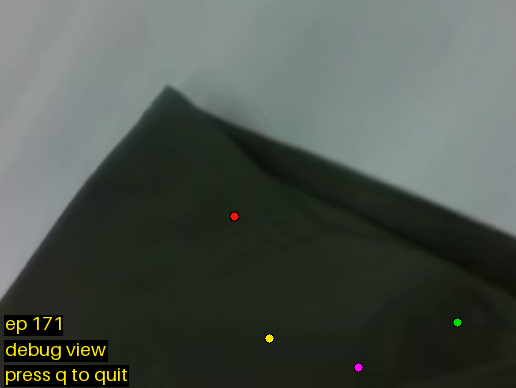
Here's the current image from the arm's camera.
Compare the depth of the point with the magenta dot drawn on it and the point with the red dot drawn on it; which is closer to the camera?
the point with the magenta dot drawn on it
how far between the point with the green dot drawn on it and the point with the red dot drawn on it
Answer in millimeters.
about 101 mm
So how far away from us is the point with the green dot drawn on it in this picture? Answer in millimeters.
about 237 mm
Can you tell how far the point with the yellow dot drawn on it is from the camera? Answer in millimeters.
about 269 mm
